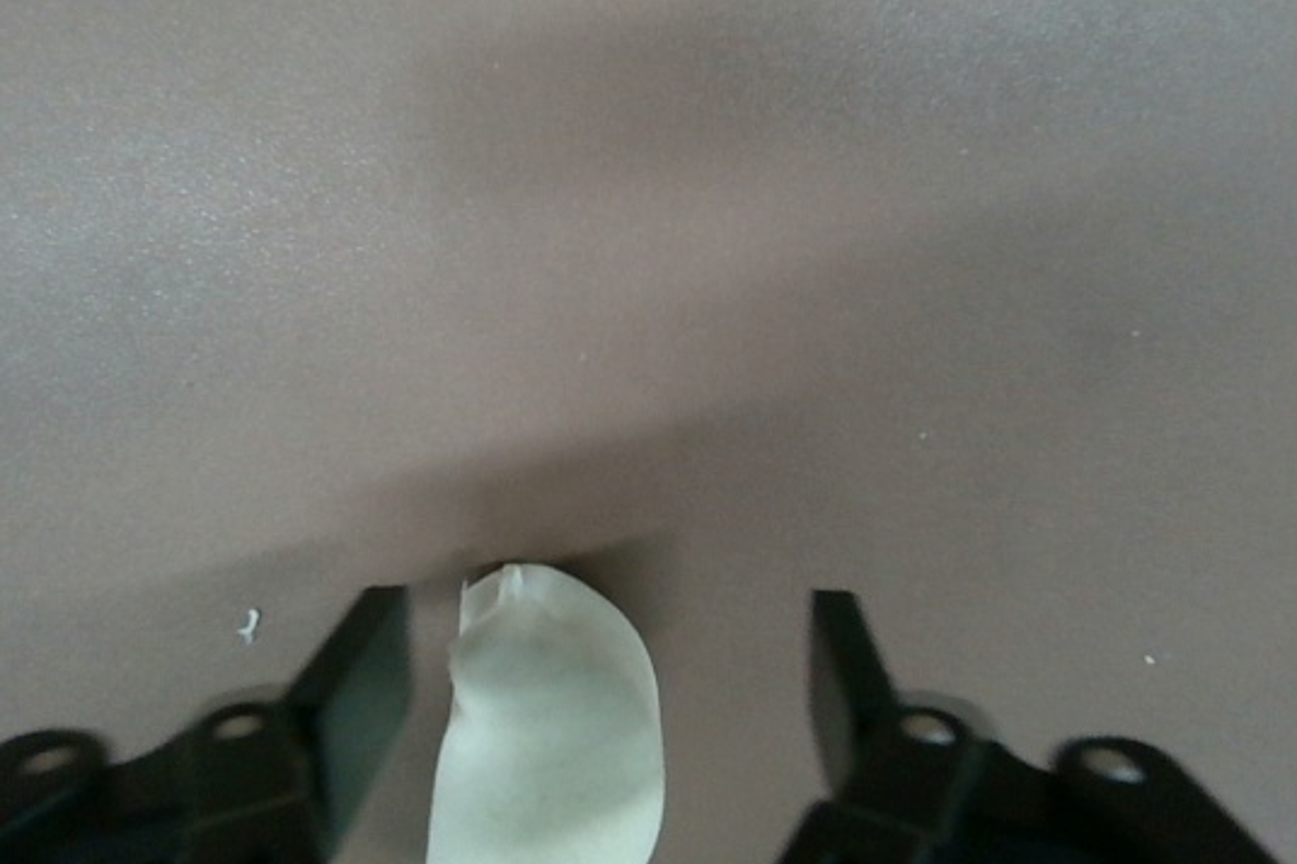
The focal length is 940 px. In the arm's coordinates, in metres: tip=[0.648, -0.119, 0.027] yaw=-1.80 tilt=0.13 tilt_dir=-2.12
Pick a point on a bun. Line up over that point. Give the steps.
Bun: at (543, 739)
Spot straight below the gripper: (606, 665)
Error right in the picture ≈ -0.011 m
Error up in the picture ≈ -0.008 m
Picture right, in the arm's axes = (cos(yaw), sin(yaw)) = (cos(-1.80), sin(-1.80)) = (-0.227, -0.974)
Picture up, in the arm's axes = (-sin(yaw), cos(yaw)) = (0.974, -0.227)
Move = error right * picture right + error up * picture up = -0.011 * (-0.227, -0.974) + (-0.008) * (0.974, -0.227) = (-0.005, 0.013) m
Goal = tip + move = (0.648, -0.119) + (-0.005, 0.013) = (0.643, -0.106) m
Length of the move = sqrt((-0.005)^2 + 0.013^2) = 0.014 m
Lined up to begin with (within 0.02 m)? 0.014 < 0.02, so yes
